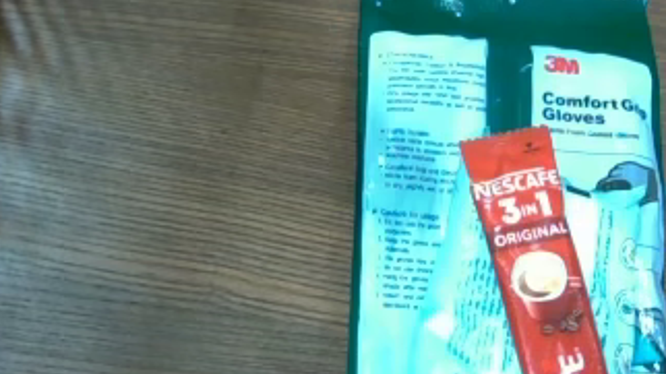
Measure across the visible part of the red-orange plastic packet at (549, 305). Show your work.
Real size: about 2.7 cm
Opposite edges: (507, 316), (587, 296)
Size in pixels = sqrt((587 - 507)^2 + (316 - 296)^2) = 82 px
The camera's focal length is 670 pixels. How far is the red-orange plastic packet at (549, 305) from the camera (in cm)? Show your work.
Distance = focal length * real size / size in pixels = 670 * 2.7 / 82 = 22.1 cm
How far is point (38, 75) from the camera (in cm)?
28.4
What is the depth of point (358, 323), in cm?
25.4
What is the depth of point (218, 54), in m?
0.296
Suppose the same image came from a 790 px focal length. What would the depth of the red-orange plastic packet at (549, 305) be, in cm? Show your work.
Distance = focal length * real size / size in pixels = 790 * 2.7 / 82 = 26.0 cm
